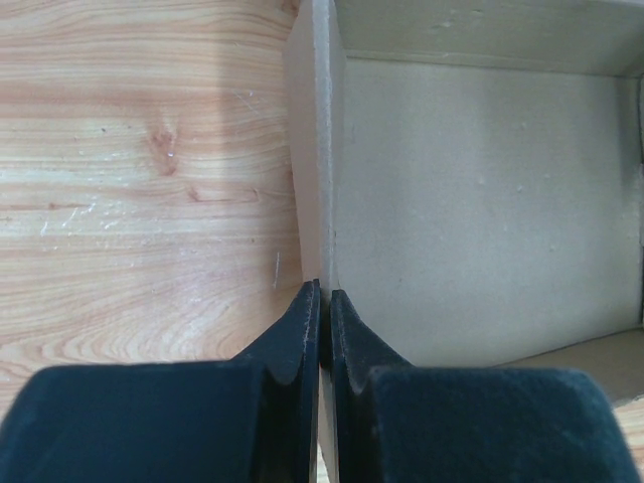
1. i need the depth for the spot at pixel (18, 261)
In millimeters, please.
~216 mm
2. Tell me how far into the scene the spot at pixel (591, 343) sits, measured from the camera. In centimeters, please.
~26.7 cm
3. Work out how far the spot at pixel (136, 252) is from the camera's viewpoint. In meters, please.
~0.227 m
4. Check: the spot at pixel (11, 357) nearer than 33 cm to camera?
Yes
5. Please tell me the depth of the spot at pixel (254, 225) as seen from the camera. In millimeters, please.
~239 mm
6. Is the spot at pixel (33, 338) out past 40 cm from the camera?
No
